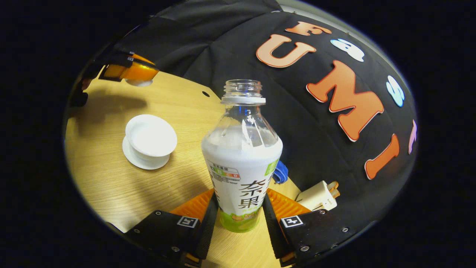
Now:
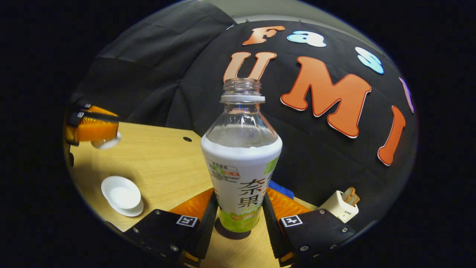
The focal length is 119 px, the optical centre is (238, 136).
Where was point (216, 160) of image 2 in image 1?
on the gripper
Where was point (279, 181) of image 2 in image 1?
hidden
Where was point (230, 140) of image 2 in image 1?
moved
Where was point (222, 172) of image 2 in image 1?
on the gripper
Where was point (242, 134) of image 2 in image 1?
moved
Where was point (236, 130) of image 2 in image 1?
moved
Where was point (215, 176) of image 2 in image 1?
on the gripper
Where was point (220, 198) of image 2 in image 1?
on the gripper
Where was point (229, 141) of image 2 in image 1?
moved
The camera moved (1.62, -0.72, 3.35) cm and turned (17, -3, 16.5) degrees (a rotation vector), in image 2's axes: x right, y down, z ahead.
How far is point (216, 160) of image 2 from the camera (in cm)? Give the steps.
Same point in image 1: it moves with the camera, so can't triangulate
Depth by eye ≈ 7.0 cm
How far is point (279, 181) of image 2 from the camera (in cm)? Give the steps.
Same point in image 1: hidden, so can't triangulate
Depth by eye ≈ 47.3 cm
